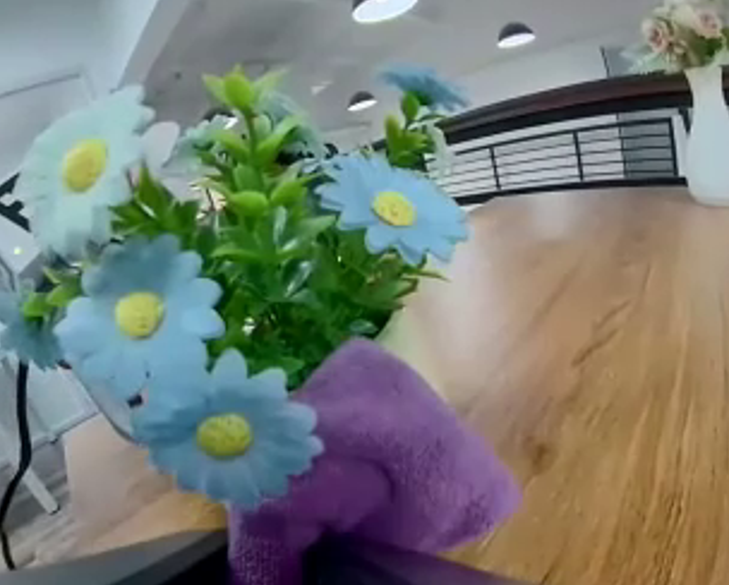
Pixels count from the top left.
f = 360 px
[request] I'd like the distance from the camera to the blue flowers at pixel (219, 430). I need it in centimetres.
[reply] 7.7 cm.
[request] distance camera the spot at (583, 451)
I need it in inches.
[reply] 6.1 in.
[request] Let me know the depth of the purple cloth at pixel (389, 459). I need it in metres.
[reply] 0.099 m.
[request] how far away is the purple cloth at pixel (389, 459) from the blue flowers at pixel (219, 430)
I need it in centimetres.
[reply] 5.1 cm.
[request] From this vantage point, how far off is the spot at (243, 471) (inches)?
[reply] 3.0 in.
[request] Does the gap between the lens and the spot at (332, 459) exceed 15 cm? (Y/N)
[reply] N.
